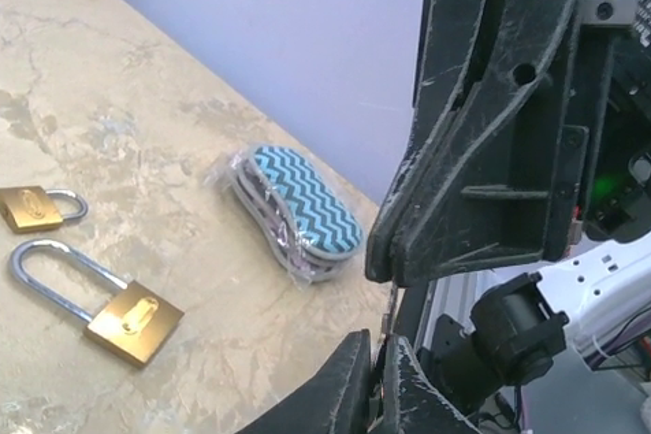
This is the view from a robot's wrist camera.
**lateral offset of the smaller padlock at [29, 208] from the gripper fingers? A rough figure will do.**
left 26 centimeters

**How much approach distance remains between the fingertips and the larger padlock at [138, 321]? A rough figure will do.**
14 centimeters

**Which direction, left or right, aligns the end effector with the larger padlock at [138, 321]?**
left

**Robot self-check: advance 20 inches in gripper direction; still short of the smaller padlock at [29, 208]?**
nope

